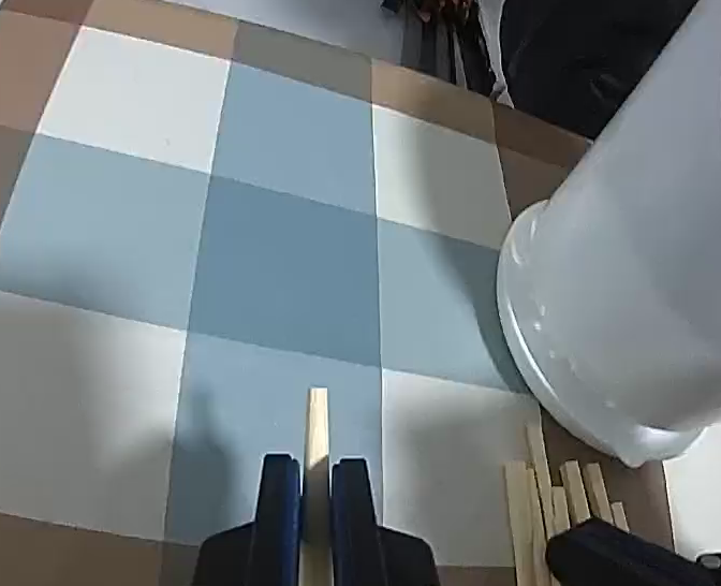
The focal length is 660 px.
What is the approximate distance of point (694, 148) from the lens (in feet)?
0.50

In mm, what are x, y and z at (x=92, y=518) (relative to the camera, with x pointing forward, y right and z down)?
(151, -67, 57)

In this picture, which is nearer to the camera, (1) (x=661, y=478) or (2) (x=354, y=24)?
(1) (x=661, y=478)

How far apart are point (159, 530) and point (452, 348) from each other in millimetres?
116

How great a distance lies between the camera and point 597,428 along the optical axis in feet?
0.70

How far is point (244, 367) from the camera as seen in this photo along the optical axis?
191 millimetres

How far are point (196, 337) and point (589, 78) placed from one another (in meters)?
0.41

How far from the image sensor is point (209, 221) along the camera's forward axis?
0.692 feet

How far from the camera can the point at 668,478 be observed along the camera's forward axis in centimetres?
23.8

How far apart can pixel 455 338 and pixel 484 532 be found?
2.68 inches

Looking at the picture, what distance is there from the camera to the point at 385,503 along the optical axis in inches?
7.39

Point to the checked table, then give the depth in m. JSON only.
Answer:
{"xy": [97, 274], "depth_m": 0.185}

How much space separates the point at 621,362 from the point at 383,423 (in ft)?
0.25

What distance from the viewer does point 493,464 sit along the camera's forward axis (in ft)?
0.69

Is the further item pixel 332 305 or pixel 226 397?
pixel 332 305

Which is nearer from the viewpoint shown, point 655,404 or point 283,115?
point 655,404

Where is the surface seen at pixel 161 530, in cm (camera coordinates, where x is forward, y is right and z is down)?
(15.7, -5.1, 6.1)

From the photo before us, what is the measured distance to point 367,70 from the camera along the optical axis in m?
0.29

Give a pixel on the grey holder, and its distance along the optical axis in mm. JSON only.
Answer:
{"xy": [687, 274], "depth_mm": 162}
